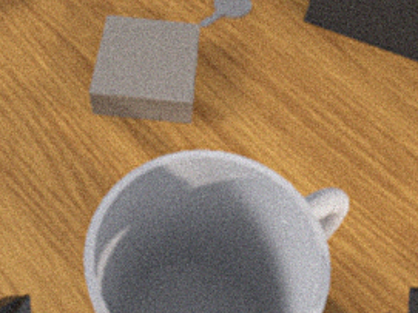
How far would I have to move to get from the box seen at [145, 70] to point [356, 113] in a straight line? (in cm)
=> 14.2 cm.
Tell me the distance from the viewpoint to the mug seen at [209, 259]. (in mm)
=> 252 mm.
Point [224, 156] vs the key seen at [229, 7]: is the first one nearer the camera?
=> Yes.
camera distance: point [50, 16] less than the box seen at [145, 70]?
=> No.
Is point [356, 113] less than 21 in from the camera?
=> Yes.
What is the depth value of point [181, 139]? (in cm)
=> 31.0 cm.
